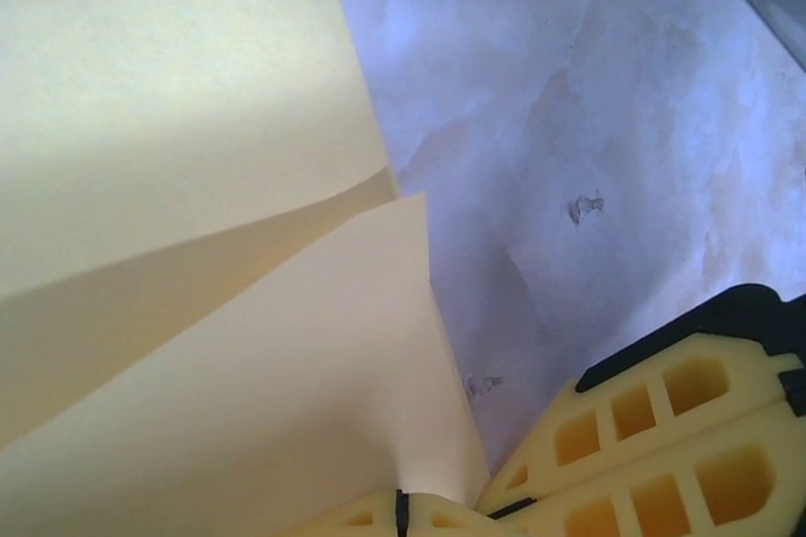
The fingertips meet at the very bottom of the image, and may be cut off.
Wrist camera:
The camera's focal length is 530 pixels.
in-plane offset from the gripper's centerline to the paper near (x=313, y=395) = 1.4 cm to the left and 2.7 cm up
